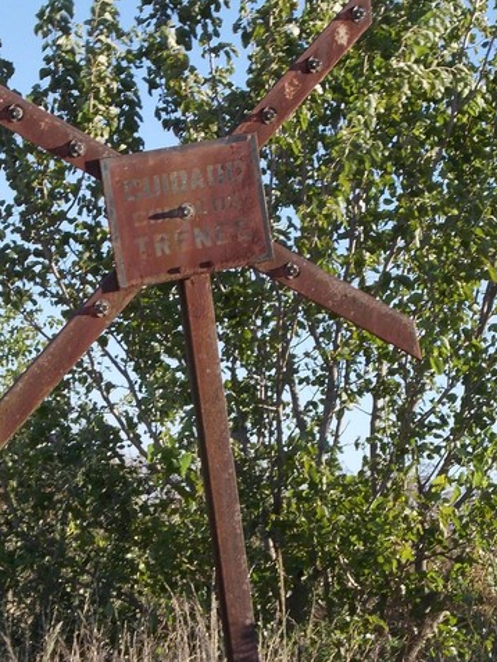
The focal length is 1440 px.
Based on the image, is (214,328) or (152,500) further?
(152,500)

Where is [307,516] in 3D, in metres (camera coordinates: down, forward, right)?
(0.87, 6.71, 0.28)

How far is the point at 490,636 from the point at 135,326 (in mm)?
2558

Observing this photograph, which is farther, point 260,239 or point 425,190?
point 425,190

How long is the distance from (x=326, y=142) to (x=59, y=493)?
7.37 feet

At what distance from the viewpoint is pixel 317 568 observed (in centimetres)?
711

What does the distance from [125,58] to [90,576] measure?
266 cm

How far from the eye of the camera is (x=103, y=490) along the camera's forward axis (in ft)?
23.8

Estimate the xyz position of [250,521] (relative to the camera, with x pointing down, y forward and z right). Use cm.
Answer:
(93, 703, 1)

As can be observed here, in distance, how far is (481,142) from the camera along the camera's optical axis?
7.30m

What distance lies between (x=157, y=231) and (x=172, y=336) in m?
1.92

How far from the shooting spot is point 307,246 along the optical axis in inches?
268

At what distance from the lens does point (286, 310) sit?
7069mm

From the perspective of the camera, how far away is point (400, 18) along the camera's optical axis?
288 inches

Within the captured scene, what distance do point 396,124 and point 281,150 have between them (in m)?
0.58

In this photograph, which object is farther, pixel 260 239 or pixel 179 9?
pixel 179 9

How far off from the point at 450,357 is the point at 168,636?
6.16 ft

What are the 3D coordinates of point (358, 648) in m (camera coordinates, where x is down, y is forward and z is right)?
(1.55, 6.98, 0.54)

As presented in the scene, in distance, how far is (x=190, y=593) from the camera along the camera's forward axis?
698cm

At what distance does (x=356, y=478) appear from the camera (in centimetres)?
676

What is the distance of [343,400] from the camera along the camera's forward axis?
23.6ft
